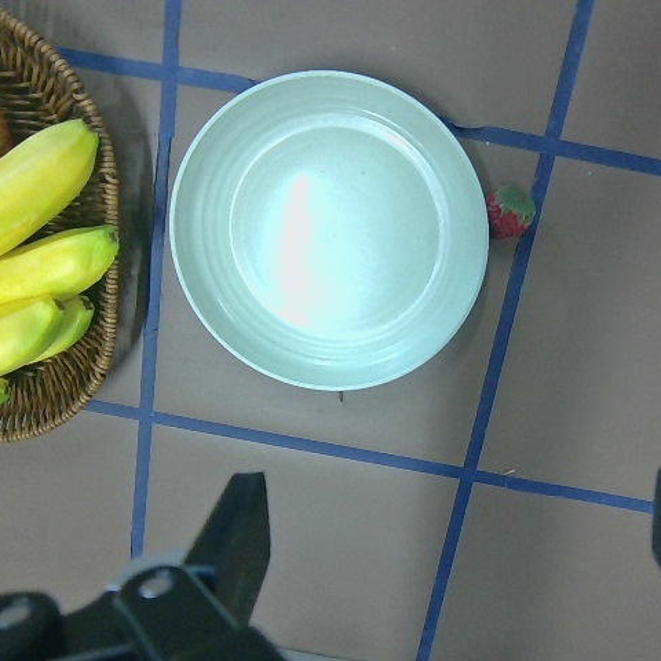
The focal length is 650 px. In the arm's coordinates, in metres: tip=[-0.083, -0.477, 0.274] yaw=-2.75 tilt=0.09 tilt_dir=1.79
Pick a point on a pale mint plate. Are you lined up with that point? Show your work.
Pale mint plate: pixel (329, 223)
Where the gripper would land: (446, 269)
Gap right in the picture ~ -0.074 m
Gap up in the picture ~ 0.030 m
Picture right, in the arm's axes = (cos(yaw), sin(yaw)) = (cos(-2.75), sin(-2.75)) = (-0.924, -0.382)
Picture up, in the arm's axes = (-sin(yaw), cos(yaw)) = (0.382, -0.924)
Move = gap right * picture right + gap up * picture up = -0.074 * (-0.924, -0.382) + 0.030 * (0.382, -0.924) = (0.080, 0.001) m
Target = tip + move = (-0.083, -0.477) + (0.080, 0.001) = (-0.003, -0.476) m
Length of the move = sqrt(0.080**2 + 0.001**2) = 0.080 m
Lined up (within 0.02 m)? 0.080 >= 0.02, so no
